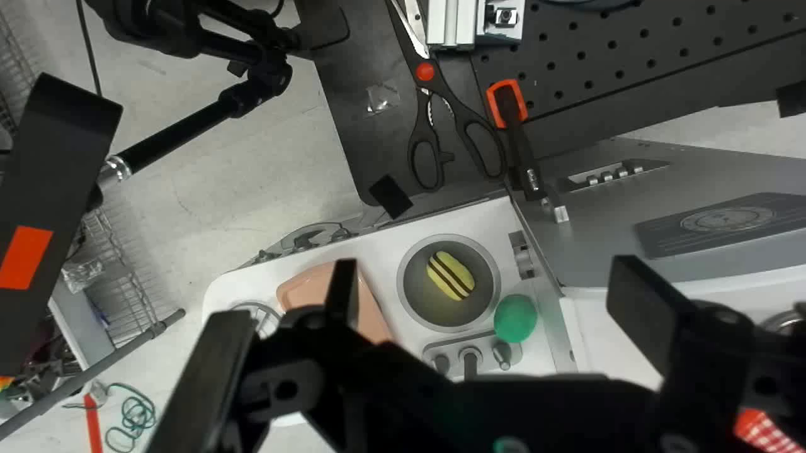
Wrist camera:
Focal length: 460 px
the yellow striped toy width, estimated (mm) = 55
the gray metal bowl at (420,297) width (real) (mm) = 165
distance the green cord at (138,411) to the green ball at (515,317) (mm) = 1539
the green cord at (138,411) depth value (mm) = 1633
